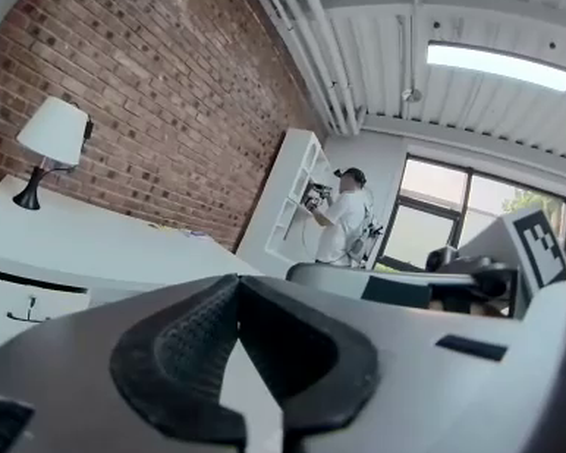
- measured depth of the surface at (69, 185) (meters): 0.73
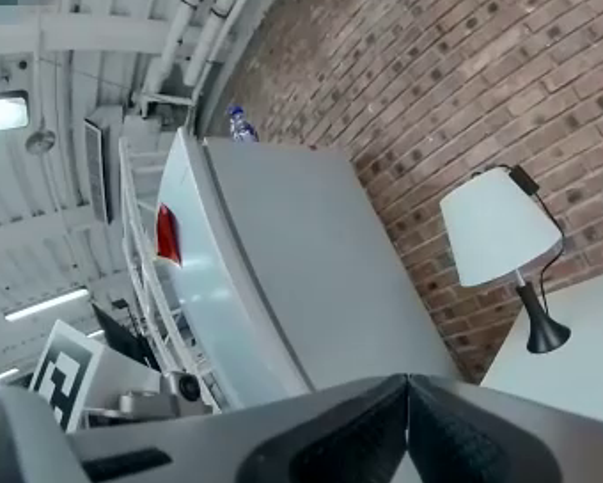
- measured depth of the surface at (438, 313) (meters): 0.87
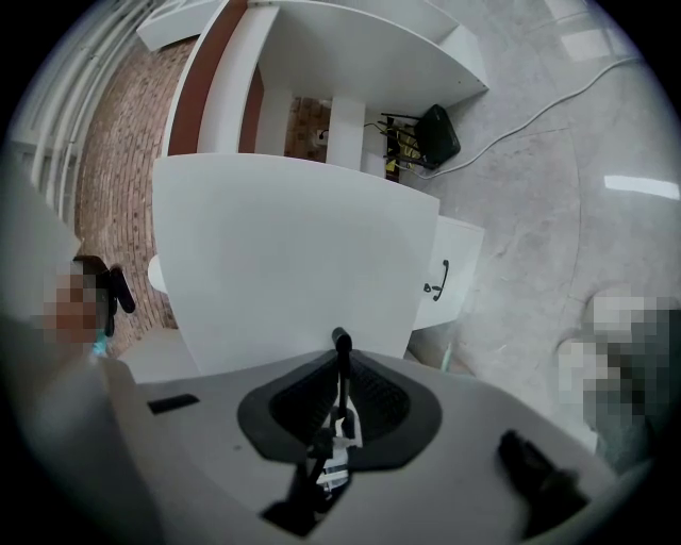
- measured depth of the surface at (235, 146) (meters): 0.20
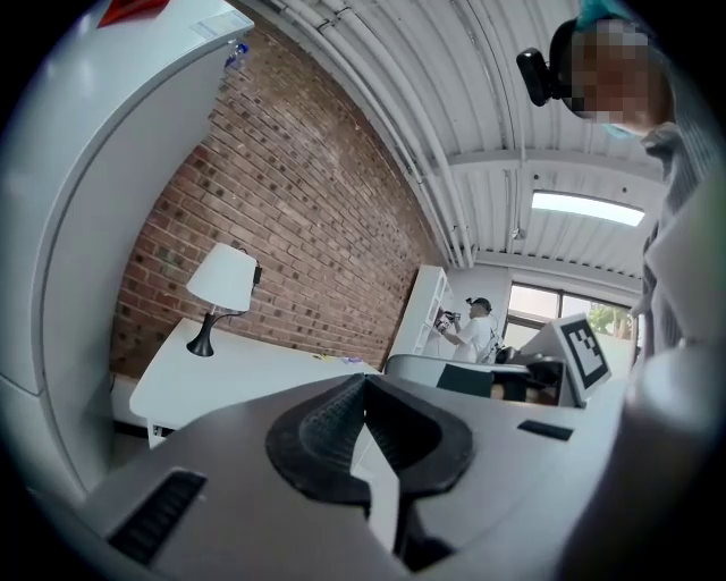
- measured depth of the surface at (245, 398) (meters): 0.37
